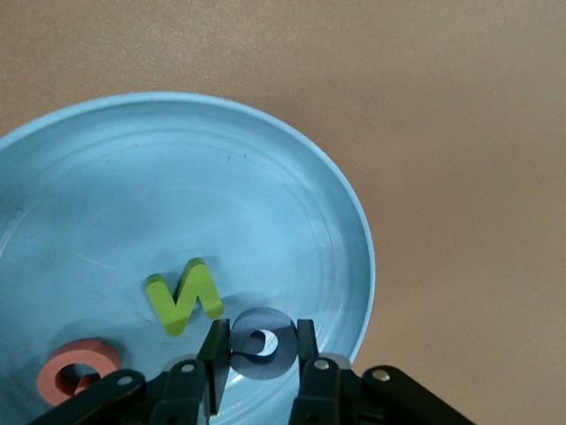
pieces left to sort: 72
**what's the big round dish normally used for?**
serving or holding food

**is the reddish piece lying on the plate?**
yes, it is

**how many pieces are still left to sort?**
there are 72 pieces left to sort.

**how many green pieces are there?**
there is one green piece.

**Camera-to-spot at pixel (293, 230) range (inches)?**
7.1 in

